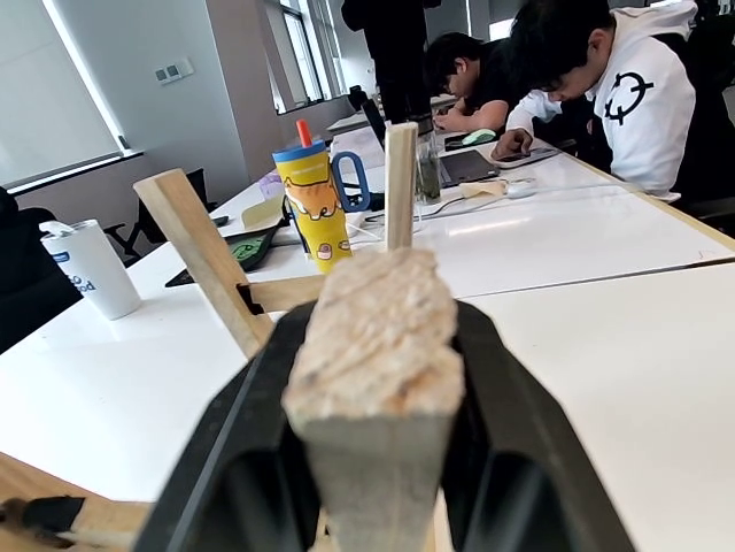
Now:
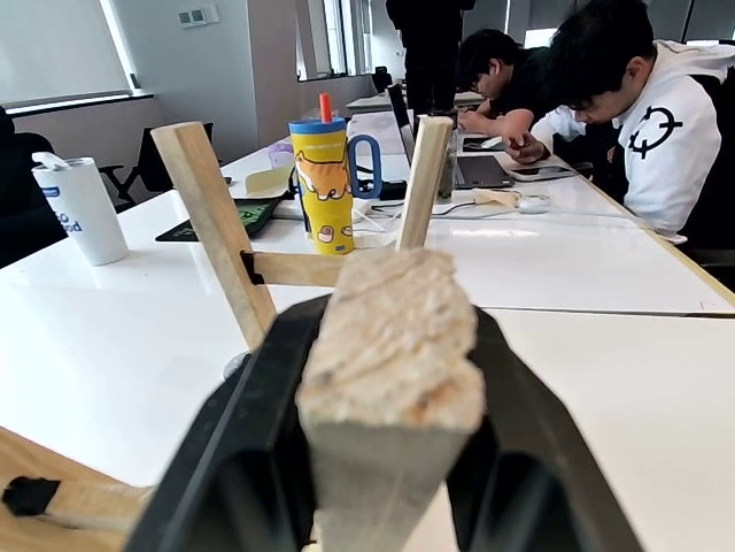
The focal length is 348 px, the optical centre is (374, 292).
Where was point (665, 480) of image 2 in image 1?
[690, 429]
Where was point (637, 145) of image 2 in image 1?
[613, 113]
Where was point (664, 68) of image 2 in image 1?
[625, 34]
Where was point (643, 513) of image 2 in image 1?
[673, 464]
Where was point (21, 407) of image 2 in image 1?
[61, 462]
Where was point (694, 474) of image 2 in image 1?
[718, 419]
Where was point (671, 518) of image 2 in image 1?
[701, 464]
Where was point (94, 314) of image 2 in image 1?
[118, 365]
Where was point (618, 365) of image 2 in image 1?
[627, 326]
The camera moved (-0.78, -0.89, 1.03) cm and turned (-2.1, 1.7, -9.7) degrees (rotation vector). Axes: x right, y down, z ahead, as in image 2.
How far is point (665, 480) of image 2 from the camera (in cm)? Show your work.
Match in image 1: (690, 429)
Lens distortion: small
Without the rotation = (690, 429) rotated by (2.1, -1.7, 9.7) degrees = (642, 459)
Disparity in x = 642 - 665 = -23 px
Pixels from centre = 642 - 374 = 268 px
Depth = (focal length × move right - pixels from centre × move ahead) / disparity = (348 × (-0.78) - 268 × 1.03) / (-23) = (-271.44 - 276.04) / (-23) = -547.48 / (-23) = 23.8 cm
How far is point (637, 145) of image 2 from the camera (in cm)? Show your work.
Match in image 1: (613, 113)
Lens distortion: small
Without the rotation = (613, 113) rotated by (2.1, -1.7, 9.7) degrees = (630, 143)
Disparity in x = 630 - 637 = -7 px, too small to triangulate
Estimated depth ≈ 71.4 cm
